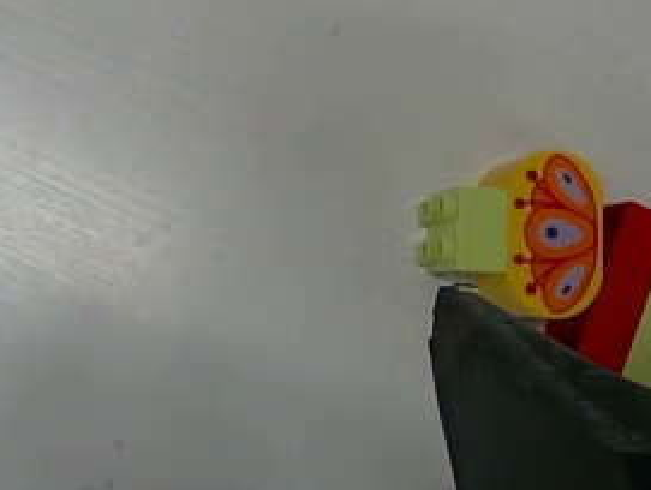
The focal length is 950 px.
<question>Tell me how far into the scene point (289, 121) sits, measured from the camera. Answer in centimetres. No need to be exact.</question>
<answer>37 centimetres</answer>
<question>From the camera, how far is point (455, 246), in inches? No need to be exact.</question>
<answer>14 inches</answer>
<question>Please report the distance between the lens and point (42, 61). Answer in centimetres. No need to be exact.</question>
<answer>35 centimetres</answer>
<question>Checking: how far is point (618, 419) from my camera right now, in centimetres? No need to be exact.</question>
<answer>9 centimetres</answer>
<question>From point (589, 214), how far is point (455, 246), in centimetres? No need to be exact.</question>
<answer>5 centimetres</answer>
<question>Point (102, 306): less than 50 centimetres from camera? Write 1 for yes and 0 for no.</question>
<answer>1</answer>
